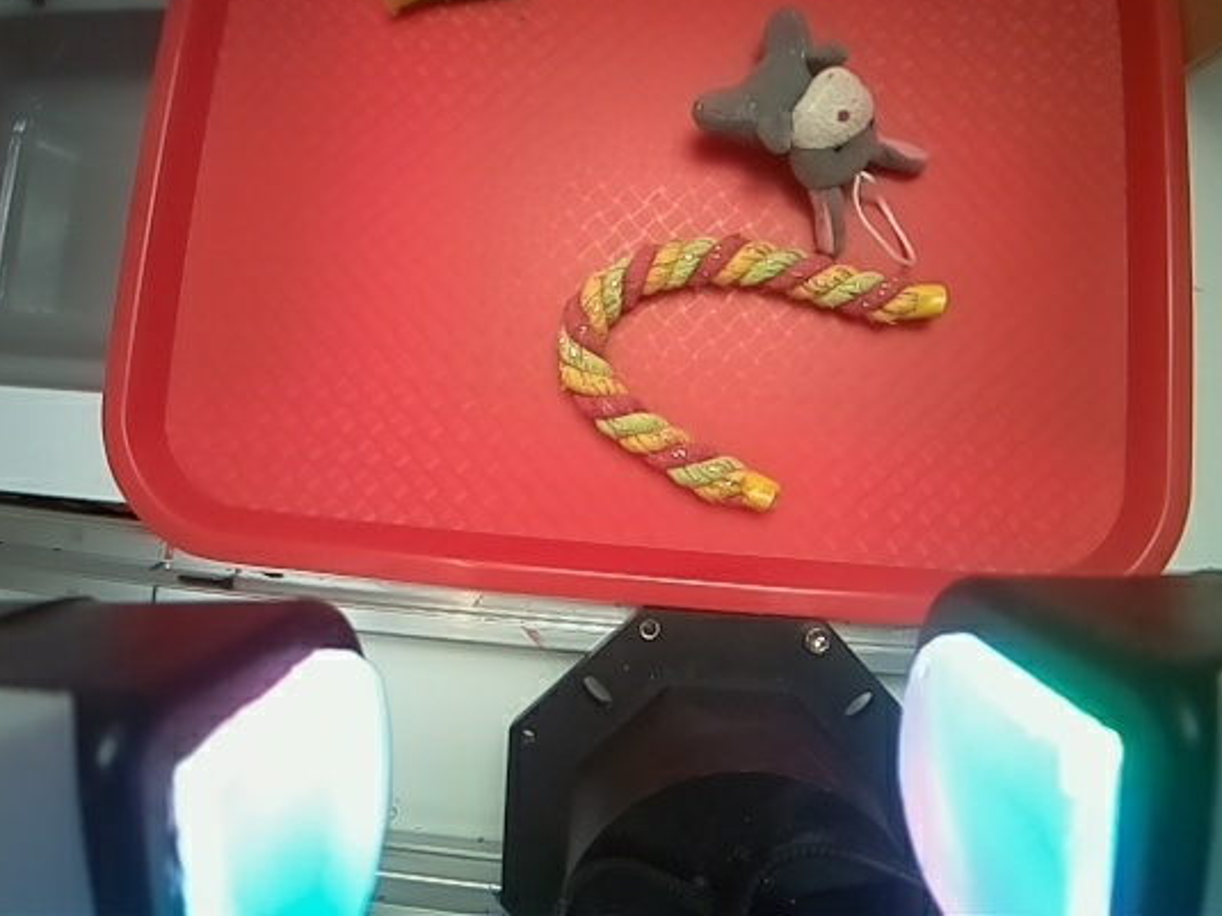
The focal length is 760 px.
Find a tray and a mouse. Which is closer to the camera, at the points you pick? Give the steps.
Tray: at (378, 462), depth ≈ 30.0 cm
Mouse: at (809, 119), depth ≈ 27.2 cm
Compare the depths: 27.2 < 30.0
Closer: mouse
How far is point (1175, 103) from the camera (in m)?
0.284
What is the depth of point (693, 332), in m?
0.294
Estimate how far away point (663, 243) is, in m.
0.291
